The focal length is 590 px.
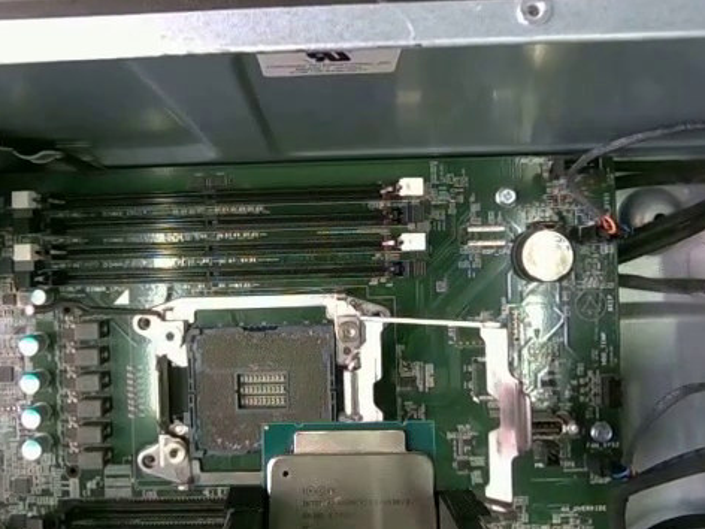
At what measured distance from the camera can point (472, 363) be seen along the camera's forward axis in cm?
24.0

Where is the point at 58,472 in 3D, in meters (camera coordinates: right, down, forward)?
(-0.120, 0.085, 0.233)

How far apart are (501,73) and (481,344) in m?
0.126

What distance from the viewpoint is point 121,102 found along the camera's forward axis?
0.153 m

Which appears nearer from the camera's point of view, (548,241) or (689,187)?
(548,241)

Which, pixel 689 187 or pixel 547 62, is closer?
pixel 547 62

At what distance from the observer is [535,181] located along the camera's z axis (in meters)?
0.241

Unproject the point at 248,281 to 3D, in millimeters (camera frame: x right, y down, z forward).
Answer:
(-42, 7, 235)

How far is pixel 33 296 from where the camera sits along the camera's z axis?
22.4 cm

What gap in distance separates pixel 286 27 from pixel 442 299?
166 mm

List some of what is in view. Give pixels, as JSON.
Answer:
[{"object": "cpu cover", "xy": [505, 408]}, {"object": "white label", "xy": [329, 62]}]

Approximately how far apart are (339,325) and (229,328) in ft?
0.144

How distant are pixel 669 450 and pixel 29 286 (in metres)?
0.266

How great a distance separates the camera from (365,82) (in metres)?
0.144

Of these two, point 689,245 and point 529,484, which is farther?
point 689,245

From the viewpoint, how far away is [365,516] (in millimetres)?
150

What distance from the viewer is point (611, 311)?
0.798ft

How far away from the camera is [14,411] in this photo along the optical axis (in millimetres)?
231
